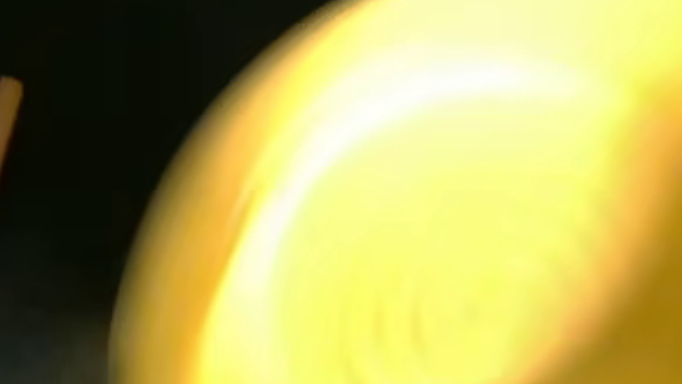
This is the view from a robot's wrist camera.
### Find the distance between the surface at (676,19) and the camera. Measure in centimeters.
It's 12.2 centimetres away.

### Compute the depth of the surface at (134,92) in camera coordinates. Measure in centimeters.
Approximately 14.1 centimetres.

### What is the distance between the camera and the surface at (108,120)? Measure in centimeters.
That's 14.0 centimetres.

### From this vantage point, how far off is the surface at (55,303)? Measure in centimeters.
I'd say 13.7 centimetres.

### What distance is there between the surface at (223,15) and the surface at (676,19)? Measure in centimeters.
They're about 7.9 centimetres apart.

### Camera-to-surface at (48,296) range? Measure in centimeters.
13.7 centimetres, roughly.

